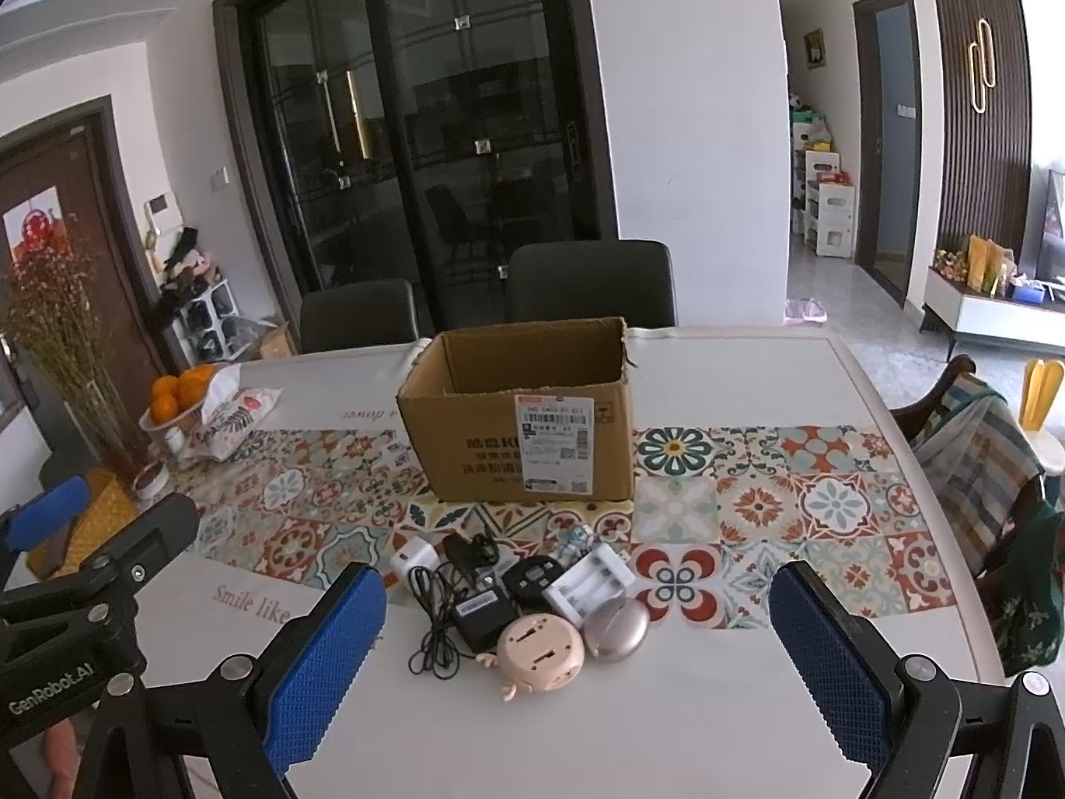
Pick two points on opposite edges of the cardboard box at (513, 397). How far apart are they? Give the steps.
Physical size ≈ 21.0 cm
Edge pixels: (510, 325), (519, 500)
Apparent size = √((519 - 510)² + (500 - 325)²) = 175 px
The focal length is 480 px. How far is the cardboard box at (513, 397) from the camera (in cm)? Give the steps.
Distance = focal length · physical size / apparent size = 480 · 21.0 / 175 = 57.6 cm
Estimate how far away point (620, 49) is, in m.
1.149
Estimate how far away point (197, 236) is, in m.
1.702
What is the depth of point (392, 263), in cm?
189.2
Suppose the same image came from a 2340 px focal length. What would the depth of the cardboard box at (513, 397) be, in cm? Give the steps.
Distance = focal length · physical size / apparent size = 2340 · 21.0 / 175 = 280.8 cm
